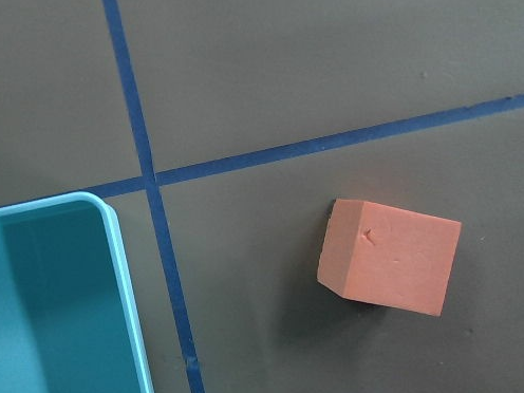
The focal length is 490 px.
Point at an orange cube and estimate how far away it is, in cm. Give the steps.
Position in the image: (387, 255)
Edge pixels: (377, 303), (398, 208)
Span in pixels = √((398 - 377)² + (303 - 208)²) = 97 px
Real span ≈ 5.9 cm
Depth = focal length × real span / span in pixels = 490 × 5.9 / 97 = 29.8 cm
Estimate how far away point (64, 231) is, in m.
0.344
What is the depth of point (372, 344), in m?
0.363
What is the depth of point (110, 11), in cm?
33.8
